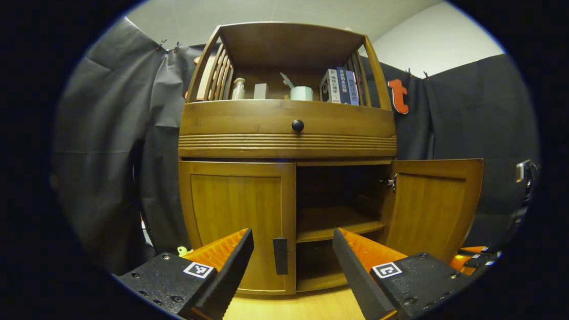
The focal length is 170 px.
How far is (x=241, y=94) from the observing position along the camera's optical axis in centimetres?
57.6

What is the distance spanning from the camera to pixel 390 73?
77.2 cm

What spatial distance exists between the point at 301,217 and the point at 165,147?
66.2 cm

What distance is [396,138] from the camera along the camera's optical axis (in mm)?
351

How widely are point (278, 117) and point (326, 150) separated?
130 millimetres

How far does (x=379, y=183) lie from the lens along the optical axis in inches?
16.30

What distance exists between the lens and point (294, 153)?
1.093ft

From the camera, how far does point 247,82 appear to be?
27.61 inches

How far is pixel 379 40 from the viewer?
43.31 inches

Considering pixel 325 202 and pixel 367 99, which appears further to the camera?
pixel 325 202

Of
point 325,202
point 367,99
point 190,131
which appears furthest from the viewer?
point 325,202

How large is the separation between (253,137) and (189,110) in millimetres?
177

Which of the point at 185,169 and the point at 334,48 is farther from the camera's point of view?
the point at 334,48

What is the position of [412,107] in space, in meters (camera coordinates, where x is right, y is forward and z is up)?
(0.825, 0.774, 0.378)

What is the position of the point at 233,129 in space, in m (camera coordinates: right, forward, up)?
(-0.107, 0.328, 0.072)

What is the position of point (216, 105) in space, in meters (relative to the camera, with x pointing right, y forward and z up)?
(-0.154, 0.326, 0.136)

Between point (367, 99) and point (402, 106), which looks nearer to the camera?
point (367, 99)

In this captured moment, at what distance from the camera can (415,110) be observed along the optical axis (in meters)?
0.780

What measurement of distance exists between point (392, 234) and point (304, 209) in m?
0.348

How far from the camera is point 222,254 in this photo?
3.72 inches

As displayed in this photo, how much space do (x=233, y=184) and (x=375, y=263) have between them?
31.1 centimetres

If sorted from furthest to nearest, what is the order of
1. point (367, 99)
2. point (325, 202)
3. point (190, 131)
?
1. point (325, 202)
2. point (367, 99)
3. point (190, 131)

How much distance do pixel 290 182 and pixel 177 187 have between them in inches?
23.35
